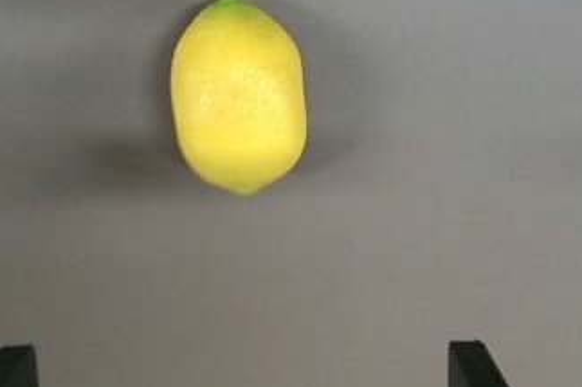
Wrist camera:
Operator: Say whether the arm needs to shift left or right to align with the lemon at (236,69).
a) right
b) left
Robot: b)
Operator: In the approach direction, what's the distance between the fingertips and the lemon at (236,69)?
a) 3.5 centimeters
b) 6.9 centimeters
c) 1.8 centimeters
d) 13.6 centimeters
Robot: d)
